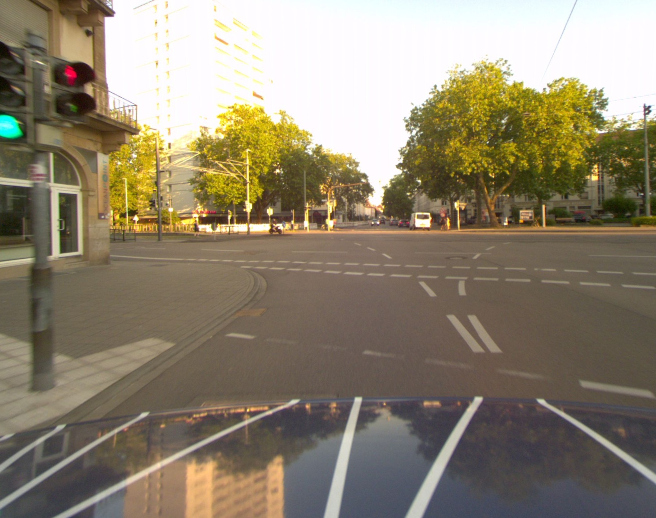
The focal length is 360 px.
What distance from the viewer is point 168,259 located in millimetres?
17271

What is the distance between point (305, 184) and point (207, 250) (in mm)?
35483

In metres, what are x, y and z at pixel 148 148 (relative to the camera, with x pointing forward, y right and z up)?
(64.00, -31.21, 19.68)

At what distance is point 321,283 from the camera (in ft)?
31.1

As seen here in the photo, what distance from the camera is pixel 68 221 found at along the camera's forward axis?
12111 millimetres

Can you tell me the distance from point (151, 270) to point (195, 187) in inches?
2364

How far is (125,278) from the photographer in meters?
10.6

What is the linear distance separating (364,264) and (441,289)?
4618mm

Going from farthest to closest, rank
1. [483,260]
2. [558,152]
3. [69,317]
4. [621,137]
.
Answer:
[621,137]
[558,152]
[483,260]
[69,317]

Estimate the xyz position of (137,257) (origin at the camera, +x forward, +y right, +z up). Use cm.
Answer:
(1895, -949, 21)

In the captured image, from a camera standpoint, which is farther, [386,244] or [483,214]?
[483,214]

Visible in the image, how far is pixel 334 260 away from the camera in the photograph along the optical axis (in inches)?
539

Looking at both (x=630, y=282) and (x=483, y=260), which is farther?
(x=483, y=260)

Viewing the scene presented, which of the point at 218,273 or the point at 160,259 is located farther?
the point at 160,259

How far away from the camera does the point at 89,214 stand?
12.0 meters

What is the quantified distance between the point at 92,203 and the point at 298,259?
7.18 metres

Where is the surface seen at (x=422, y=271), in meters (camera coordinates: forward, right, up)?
(10.39, 2.84, -0.35)

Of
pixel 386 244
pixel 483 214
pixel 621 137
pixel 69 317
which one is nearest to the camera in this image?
pixel 69 317

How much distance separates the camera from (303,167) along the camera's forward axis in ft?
181

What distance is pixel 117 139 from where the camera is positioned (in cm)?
1216

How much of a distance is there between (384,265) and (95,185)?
32.2 feet

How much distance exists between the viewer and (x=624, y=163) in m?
60.8

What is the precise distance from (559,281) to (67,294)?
11.1 metres
